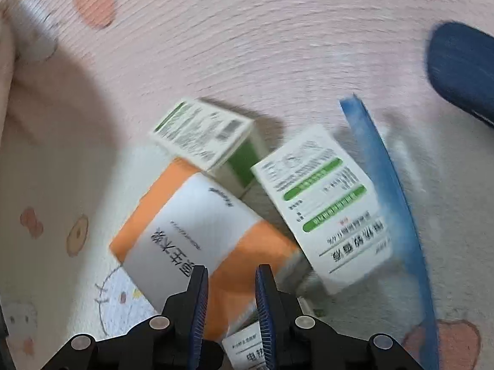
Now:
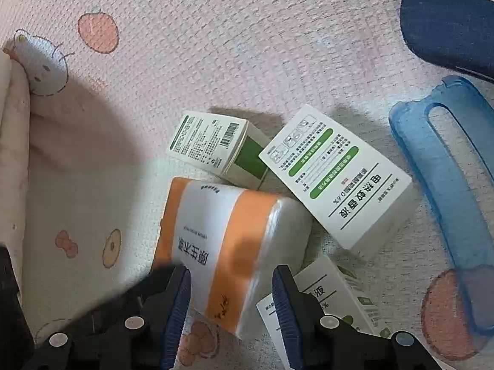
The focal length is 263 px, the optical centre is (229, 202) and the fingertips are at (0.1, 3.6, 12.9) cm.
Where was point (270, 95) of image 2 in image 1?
[270, 105]
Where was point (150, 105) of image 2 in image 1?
[138, 90]
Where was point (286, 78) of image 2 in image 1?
[291, 89]
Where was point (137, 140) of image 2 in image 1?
[117, 124]
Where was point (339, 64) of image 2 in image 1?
[352, 85]
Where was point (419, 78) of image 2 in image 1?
[433, 115]
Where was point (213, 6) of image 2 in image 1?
out of view
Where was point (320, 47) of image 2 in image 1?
[336, 63]
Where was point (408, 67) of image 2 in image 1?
[423, 101]
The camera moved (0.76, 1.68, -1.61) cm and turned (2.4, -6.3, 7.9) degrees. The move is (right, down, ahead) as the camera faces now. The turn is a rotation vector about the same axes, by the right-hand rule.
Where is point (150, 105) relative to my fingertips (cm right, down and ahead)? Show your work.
Same point in image 1: (138, 90)
Lens distortion: too large to triangulate
Estimated depth ≈ 27.1 cm
Right of the camera ≈ -8.8 cm
Down from the camera ≈ -10.8 cm
From the fingertips = (right, down, depth) - fingertips = (-8.8, -10.8, 27.1) - (0.1, 3.6, 12.9) = (-8.9, -14.4, 14.2) cm
Between the fingers? no
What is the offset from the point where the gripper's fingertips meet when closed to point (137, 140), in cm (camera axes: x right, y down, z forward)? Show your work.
Same point in image 1: (117, 124)
Lens distortion: too large to triangulate
Estimated depth ≈ 31.5 cm
Right of the camera ≈ -11.8 cm
Down from the camera ≈ -7.9 cm
From the fingertips = (right, down, depth) - fingertips = (-11.8, -7.9, 31.5) - (0.1, 3.6, 12.9) = (-11.9, -11.5, 18.6) cm
Between the fingers? no
